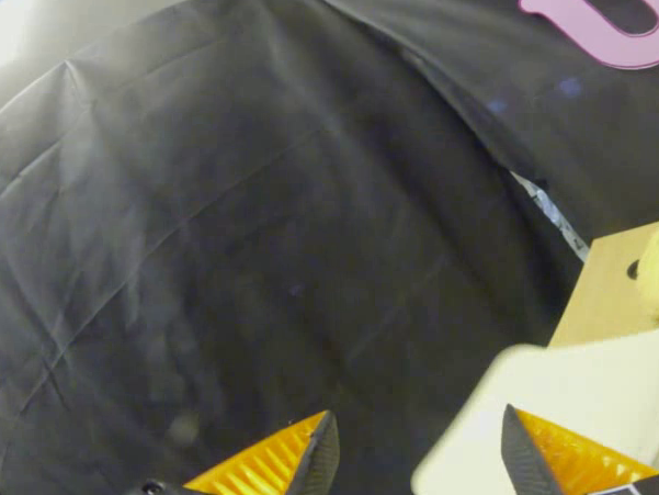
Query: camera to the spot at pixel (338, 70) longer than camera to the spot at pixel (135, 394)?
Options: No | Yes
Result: Yes
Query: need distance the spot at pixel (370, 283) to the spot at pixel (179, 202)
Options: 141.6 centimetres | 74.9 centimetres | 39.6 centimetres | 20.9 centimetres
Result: 39.6 centimetres
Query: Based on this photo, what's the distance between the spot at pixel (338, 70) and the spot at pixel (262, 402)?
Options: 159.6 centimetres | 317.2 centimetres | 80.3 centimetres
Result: 80.3 centimetres
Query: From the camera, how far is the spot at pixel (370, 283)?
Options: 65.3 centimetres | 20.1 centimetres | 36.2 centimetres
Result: 65.3 centimetres
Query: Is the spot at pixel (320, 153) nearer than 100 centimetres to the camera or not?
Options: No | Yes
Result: Yes
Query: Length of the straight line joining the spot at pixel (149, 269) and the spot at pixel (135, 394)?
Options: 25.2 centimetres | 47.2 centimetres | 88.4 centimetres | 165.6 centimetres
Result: 25.2 centimetres
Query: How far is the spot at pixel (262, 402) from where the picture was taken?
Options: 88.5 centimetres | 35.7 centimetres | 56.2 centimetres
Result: 56.2 centimetres
